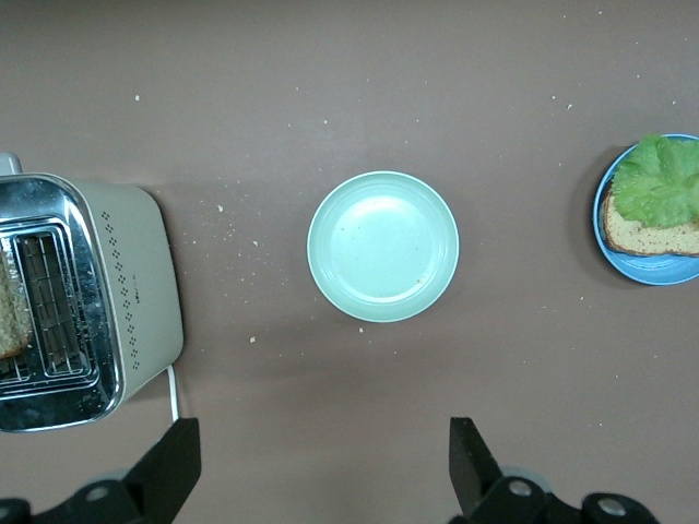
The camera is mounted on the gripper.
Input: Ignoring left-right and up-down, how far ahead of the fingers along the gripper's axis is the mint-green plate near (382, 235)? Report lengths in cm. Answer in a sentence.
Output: Looking down the gripper's axis, the fingertips are behind the mint-green plate near (382, 235) by 41.5 centimeters.
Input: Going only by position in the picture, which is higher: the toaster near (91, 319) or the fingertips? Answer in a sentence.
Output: The toaster near (91, 319) is higher in the picture.
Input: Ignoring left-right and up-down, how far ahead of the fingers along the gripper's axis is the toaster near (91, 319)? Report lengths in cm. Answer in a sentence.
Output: Looking down the gripper's axis, the fingertips are behind the toaster near (91, 319) by 23.6 centimeters.
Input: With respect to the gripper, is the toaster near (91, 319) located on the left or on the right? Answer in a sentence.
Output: Compared with the jaws, the toaster near (91, 319) is off to the left.
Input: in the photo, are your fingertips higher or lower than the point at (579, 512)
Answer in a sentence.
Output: The fingertips are higher in the photo.
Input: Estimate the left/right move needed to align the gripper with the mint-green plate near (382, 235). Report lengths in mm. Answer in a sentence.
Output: In the left-right direction, the mint-green plate near (382, 235) is displaced from the claw by 50 millimeters to the right.
